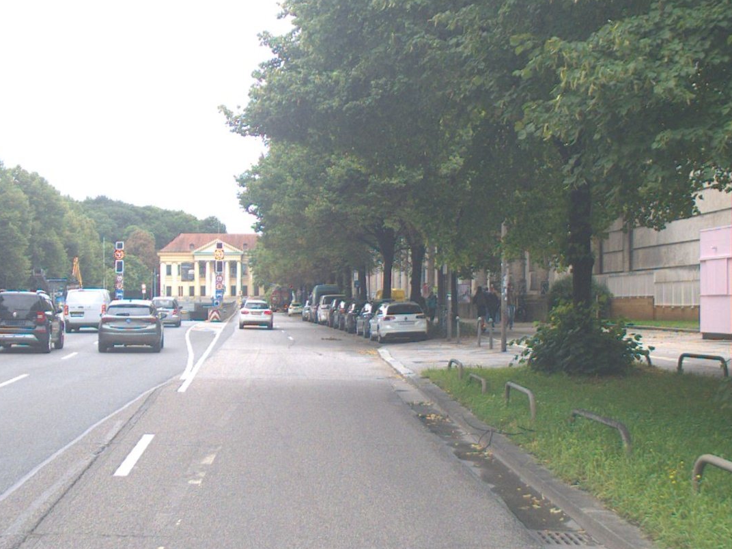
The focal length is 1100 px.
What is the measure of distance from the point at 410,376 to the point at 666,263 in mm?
36392

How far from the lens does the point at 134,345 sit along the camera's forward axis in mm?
30600

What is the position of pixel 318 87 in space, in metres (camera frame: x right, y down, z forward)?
(-0.75, -2.79, 17.23)

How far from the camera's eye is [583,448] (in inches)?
366

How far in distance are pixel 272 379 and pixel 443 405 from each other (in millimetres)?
6084

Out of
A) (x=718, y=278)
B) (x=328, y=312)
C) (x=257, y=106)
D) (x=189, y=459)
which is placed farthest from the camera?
(x=328, y=312)

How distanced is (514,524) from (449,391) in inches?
390

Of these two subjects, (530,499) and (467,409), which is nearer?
(530,499)

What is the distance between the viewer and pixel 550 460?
1011 cm

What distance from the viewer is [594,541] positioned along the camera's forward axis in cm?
742

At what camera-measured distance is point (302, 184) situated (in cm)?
3934

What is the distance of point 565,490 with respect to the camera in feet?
28.7

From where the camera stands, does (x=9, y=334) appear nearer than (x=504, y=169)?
No

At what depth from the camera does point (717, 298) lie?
33.1 meters

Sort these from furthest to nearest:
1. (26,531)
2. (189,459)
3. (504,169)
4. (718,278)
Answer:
(718,278), (504,169), (189,459), (26,531)

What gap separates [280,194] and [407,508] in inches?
1315

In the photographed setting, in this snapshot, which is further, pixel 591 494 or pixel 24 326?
pixel 24 326

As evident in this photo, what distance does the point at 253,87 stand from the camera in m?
16.8

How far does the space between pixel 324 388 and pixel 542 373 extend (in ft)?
12.3

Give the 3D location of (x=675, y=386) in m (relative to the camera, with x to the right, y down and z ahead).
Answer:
(4.56, 1.57, 16.67)

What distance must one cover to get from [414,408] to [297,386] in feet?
13.3

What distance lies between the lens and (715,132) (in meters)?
8.32

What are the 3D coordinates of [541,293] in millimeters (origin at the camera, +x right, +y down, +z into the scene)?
(9780, 1034, 62502)
